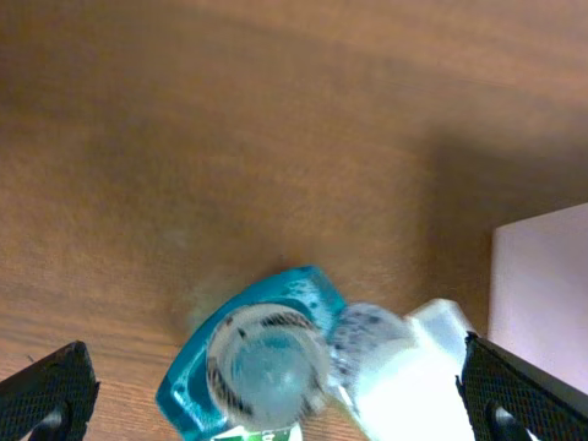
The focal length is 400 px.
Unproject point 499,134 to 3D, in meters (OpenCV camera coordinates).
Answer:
(0.169, -0.071, 0.331)

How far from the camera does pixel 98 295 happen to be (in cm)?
25.4

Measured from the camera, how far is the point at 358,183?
301mm

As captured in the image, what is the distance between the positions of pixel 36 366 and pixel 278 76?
0.28 m

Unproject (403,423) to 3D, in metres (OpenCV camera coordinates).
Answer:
(0.041, 0.075, 0.148)

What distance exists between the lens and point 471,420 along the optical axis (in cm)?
9.3

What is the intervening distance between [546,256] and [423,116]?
13.9 cm

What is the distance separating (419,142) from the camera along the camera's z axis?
31.7 cm

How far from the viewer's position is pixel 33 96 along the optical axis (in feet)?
0.91

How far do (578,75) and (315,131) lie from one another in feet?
0.82

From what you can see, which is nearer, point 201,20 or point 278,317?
point 278,317

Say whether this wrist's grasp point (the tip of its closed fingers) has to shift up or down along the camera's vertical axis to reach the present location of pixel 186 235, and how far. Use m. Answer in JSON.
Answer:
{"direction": "up", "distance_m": 0.024}

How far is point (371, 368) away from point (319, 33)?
270 mm

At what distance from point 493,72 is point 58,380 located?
0.38 m

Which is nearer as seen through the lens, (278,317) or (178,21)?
(278,317)

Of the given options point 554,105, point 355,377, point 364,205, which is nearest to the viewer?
point 355,377

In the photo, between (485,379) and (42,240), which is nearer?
(485,379)

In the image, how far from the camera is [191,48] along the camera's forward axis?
0.30 m

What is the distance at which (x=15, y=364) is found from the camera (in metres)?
0.24

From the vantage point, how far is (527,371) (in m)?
0.08

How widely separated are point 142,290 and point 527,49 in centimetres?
37.8

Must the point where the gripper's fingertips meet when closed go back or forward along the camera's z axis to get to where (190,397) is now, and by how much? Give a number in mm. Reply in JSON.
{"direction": "forward", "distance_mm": 36}

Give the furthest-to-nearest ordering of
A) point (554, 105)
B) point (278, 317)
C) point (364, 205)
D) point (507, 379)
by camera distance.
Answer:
point (554, 105) → point (364, 205) → point (278, 317) → point (507, 379)

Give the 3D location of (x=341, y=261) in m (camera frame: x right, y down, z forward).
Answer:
(0.034, 0.029, 0.286)

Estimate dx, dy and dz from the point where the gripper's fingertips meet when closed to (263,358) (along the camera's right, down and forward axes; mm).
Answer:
(-3, 0, 2)

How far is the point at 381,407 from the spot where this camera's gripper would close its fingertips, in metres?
0.08

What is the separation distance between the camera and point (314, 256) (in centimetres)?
28.3
